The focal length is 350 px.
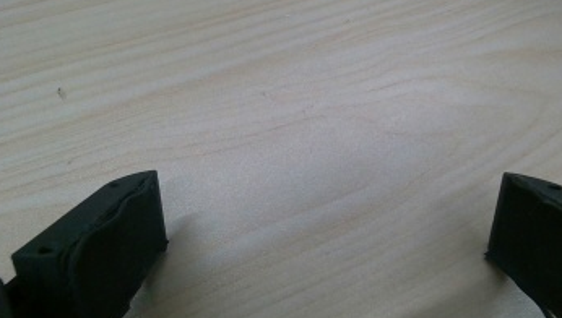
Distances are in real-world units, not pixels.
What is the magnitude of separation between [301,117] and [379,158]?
29mm

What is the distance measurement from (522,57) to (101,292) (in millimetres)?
149

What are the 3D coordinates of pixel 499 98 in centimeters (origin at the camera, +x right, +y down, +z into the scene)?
(7.5, -2.1, 11.8)

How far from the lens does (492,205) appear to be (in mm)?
99

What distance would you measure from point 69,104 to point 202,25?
0.056m

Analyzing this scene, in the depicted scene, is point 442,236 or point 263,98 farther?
point 263,98

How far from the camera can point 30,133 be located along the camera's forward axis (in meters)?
0.119

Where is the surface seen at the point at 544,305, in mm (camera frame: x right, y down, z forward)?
(55, 31, 70)

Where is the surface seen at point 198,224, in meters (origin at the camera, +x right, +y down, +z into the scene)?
(-0.023, 0.019, 0.101)

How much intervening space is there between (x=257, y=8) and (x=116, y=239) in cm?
10.9

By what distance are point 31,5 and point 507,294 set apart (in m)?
0.198

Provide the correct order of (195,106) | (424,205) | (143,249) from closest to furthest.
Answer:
(143,249) → (424,205) → (195,106)

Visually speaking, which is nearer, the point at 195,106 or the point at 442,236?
the point at 442,236

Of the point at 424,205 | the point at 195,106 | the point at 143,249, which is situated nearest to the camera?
the point at 143,249

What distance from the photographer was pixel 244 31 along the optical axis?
137 millimetres

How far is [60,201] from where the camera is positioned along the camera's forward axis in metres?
0.106

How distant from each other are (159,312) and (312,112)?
0.074 m

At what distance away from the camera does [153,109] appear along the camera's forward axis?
121 millimetres

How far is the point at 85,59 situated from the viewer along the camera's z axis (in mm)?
134

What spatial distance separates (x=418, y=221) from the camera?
98 millimetres

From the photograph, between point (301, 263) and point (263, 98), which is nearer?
point (301, 263)

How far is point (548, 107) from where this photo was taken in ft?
0.377

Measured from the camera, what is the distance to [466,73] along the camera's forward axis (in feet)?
0.404
